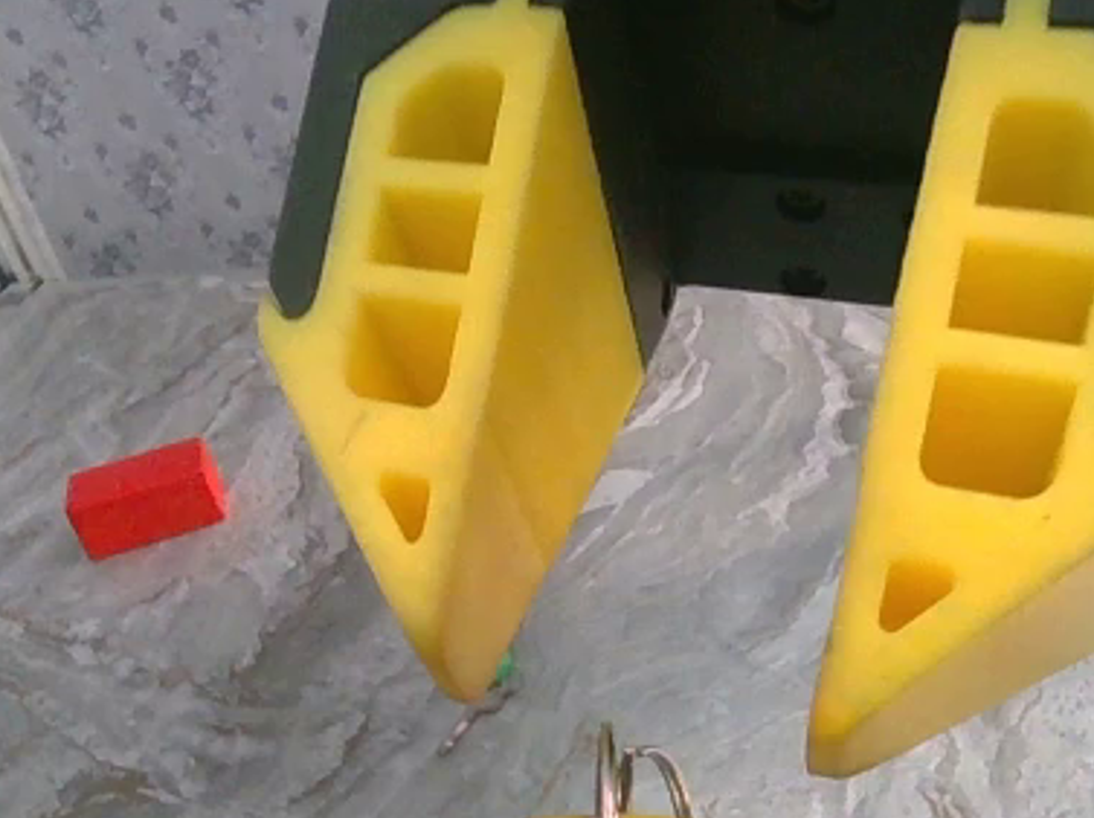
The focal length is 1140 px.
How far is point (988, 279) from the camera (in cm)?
9.4
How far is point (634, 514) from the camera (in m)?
0.46
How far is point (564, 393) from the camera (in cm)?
12.2
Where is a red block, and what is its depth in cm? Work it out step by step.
Pixel: (155, 497)
Edges: (70, 521), (220, 476)
Apparent size = √((220 − 70)² + (521 − 476)²) = 157 px
Actual size ≈ 6.4 cm
Distance = focal length × actual size ÷ apparent size = 1140 × 6.4 ÷ 157 = 46.5 cm
